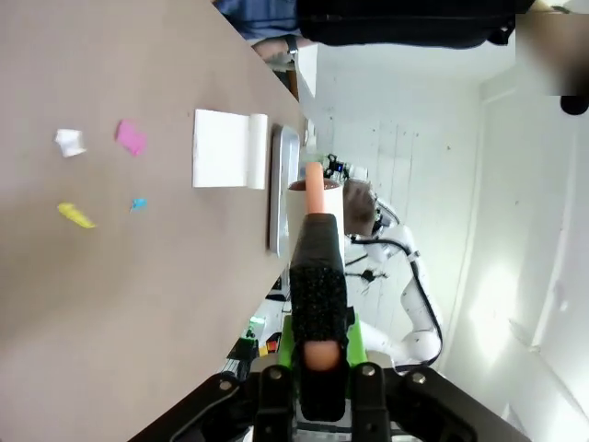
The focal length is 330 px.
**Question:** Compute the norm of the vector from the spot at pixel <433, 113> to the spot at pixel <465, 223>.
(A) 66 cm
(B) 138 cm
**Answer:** (B) 138 cm

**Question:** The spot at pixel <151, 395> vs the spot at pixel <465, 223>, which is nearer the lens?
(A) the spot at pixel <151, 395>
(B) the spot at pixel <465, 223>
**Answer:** (A) the spot at pixel <151, 395>

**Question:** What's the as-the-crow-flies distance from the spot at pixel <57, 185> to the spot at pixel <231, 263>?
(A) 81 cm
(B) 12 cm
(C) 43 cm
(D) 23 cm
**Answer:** (C) 43 cm

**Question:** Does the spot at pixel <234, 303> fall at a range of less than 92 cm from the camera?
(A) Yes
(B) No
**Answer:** (A) Yes

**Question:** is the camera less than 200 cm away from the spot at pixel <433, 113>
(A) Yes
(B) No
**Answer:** (B) No

